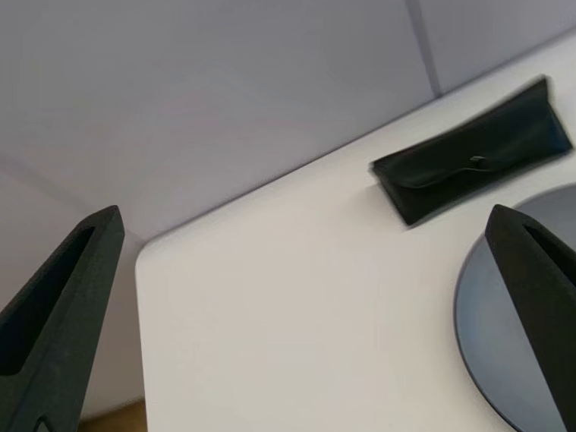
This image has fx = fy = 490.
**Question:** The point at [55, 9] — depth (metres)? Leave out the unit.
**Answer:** 0.360

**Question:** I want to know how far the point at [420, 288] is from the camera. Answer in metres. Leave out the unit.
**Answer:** 0.457

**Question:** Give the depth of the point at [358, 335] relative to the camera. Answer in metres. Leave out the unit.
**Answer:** 0.463

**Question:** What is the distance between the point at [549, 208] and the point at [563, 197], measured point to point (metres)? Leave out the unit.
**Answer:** 0.014

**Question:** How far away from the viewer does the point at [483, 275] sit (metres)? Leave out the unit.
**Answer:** 0.420

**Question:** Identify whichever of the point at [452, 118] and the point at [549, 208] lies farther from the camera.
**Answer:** point at [452, 118]

